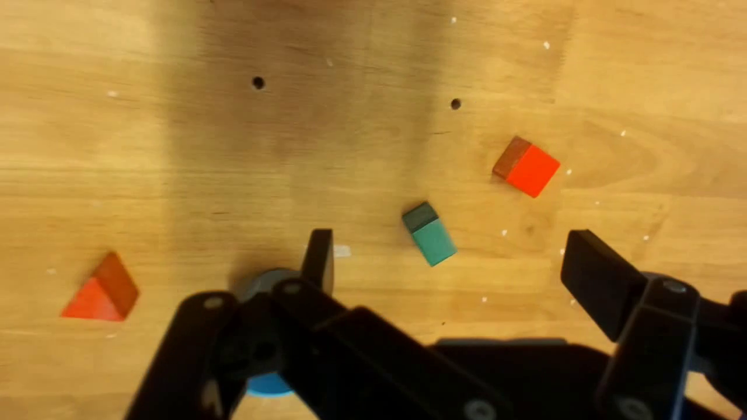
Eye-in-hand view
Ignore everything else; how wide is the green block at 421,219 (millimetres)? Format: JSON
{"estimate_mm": 27}
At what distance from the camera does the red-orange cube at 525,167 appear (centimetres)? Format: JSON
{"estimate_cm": 36.7}
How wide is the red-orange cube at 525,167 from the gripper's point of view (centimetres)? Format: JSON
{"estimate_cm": 4.6}
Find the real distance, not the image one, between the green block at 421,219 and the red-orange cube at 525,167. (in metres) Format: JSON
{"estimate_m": 0.099}
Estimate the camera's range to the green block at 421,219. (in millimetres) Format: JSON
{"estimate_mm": 373}
